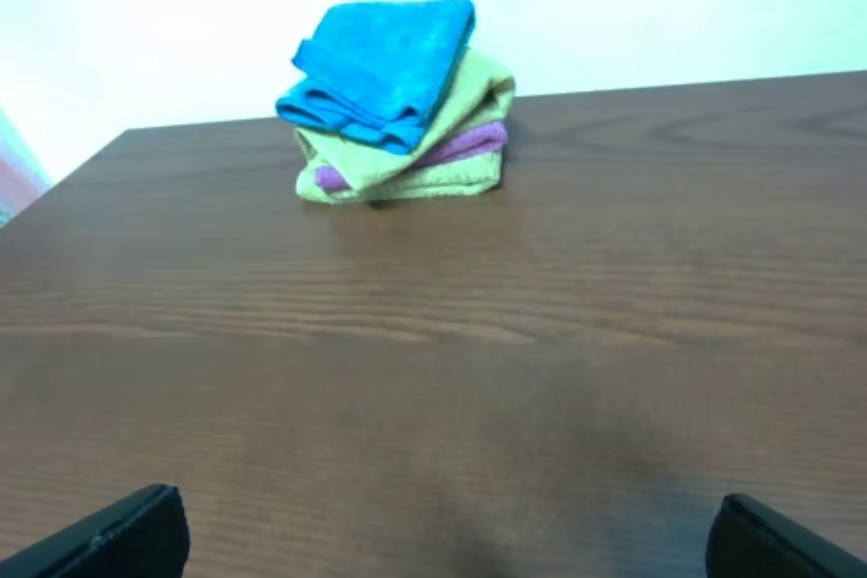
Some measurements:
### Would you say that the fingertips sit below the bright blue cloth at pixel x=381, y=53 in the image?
yes

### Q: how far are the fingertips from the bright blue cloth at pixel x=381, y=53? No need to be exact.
about 0.41 meters

